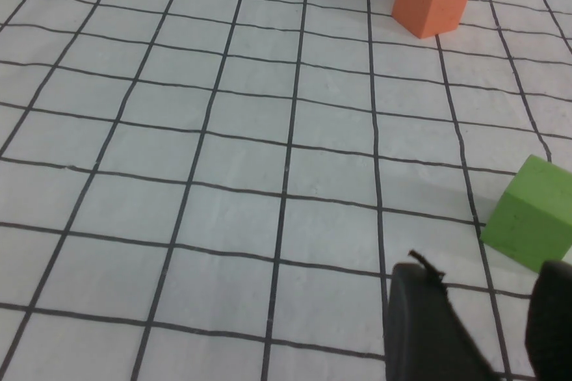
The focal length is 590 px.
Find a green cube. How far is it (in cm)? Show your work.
Pixel: (541, 212)
Edge pixels: (515, 260), (566, 170)
Size in the image = √((566 - 515)² + (260 - 170)²) = 103 px
Physical size ≈ 4.7 cm
Depth = focal length × physical size / size in the image = 590 × 4.7 / 103 = 26.9 cm
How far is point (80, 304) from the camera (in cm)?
23.4
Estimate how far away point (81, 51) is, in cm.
36.1
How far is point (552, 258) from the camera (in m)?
0.259
